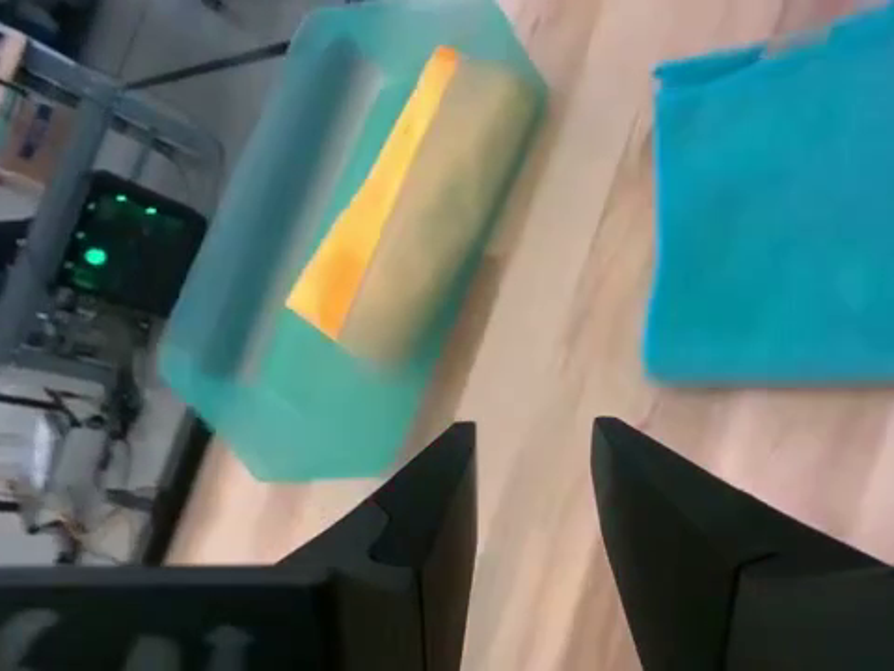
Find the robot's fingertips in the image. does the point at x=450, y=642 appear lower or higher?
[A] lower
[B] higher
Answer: [A]
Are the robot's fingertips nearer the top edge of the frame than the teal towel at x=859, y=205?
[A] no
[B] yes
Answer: [A]
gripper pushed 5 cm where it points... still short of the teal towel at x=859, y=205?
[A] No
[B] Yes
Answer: [B]
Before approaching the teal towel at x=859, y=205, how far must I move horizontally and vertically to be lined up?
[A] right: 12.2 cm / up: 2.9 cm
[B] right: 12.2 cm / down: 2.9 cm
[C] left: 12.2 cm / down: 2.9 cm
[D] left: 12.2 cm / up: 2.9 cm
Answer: [A]
